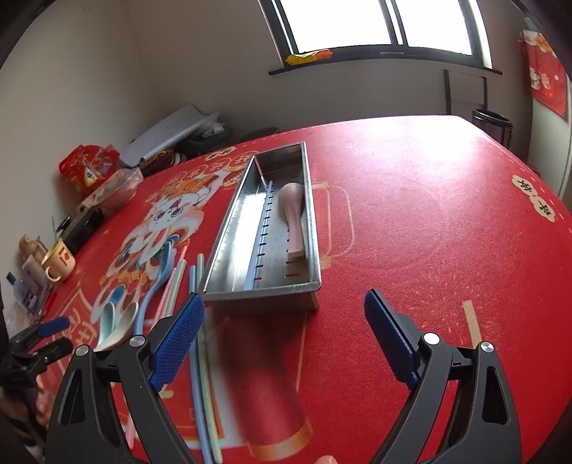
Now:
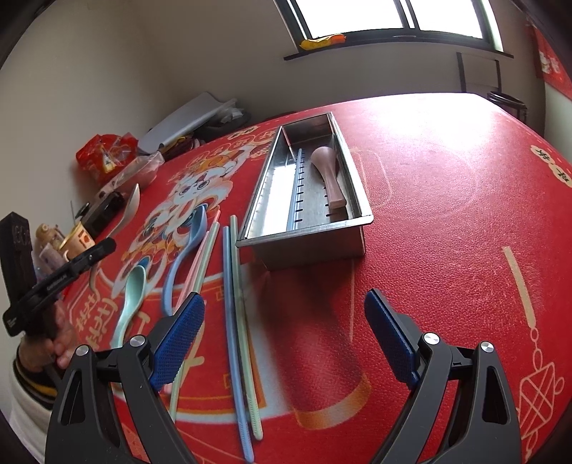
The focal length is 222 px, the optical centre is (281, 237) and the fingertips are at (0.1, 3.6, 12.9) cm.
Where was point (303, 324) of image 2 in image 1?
[257, 371]
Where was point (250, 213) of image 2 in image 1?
[212, 260]
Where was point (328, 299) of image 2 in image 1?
[279, 351]
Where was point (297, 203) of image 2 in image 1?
[260, 246]
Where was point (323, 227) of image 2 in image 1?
[275, 291]
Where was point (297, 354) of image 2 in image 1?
[250, 397]
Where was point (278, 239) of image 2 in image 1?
[234, 298]
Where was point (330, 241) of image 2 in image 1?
[282, 301]
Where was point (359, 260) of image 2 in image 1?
[311, 314]
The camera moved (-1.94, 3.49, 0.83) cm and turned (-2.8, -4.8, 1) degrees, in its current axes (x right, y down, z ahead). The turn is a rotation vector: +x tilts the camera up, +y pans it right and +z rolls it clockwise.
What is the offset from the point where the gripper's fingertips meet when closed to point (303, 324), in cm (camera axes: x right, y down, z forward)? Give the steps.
In image 1: (257, 371)
Lens distortion: too large to triangulate
Depth ≈ 14.1 cm
Right of the camera ≈ 1.5 cm
Down from the camera ≈ 5.9 cm
Offset = (right, down, depth) - fingertips = (1.5, 5.9, 14.1) - (0.1, 3.6, 12.9) = (1.4, 2.3, 1.2) cm
Between the fingers? no
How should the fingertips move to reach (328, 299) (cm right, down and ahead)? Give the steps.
In image 1: (279, 351)
Lens distortion: too large to triangulate
Depth ≈ 14.7 cm
Right of the camera ≈ 3.2 cm
Down from the camera ≈ 4.3 cm
Offset = (right, down, depth) - fingertips = (3.2, 4.3, 14.7) - (0.1, 3.6, 12.9) = (3.1, 0.7, 1.8) cm
Between the fingers? no
